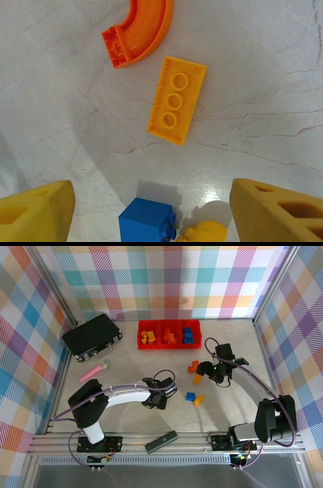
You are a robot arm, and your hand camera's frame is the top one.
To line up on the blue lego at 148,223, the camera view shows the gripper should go down.
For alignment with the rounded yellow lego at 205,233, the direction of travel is right.
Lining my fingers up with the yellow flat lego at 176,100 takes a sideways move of 2.0 cm right.
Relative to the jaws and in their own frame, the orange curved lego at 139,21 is 0.9 cm left, 5.7 cm up and 11.6 cm forward.
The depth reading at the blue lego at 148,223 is 18.2 cm.
